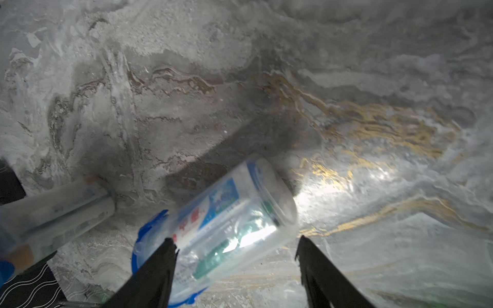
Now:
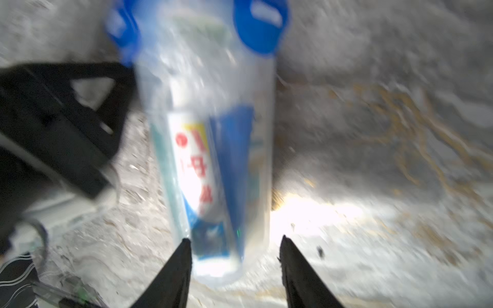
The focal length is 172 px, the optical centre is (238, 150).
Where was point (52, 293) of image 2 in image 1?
[79, 307]
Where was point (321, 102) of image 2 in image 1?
[234, 93]
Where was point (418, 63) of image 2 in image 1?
[282, 54]
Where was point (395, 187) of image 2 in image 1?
[293, 141]
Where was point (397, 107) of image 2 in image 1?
[279, 85]
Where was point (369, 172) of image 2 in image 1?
[276, 134]
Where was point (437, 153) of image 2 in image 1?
[309, 111]
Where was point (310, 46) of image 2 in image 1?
[218, 56]
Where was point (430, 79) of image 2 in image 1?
[292, 62]
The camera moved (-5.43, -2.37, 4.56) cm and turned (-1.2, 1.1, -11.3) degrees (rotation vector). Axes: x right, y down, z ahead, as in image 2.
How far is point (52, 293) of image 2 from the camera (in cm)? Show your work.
Match in image 1: (79, 307)
Lens distortion: small, but non-square pixels can throw off triangulation
Depth by eye ≈ 37.1 cm
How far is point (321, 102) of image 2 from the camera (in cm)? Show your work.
Match in image 1: (234, 93)
Lens distortion: small
Corrected for the turn = (234, 93) rotated by (1.2, -1.1, 11.3) degrees = (242, 89)
Disparity in x = 242 − 321 = -79 px
Pixels from centre = 242 − 238 = 4 px
Depth = (focal length × move right − pixels from centre × move ahead) / disparity = (172 × (-5.43) − 4 × 4.56) / (-79) = (-933.96 − 18.24) / (-79) = -952.2 / (-79) = 12.1 cm
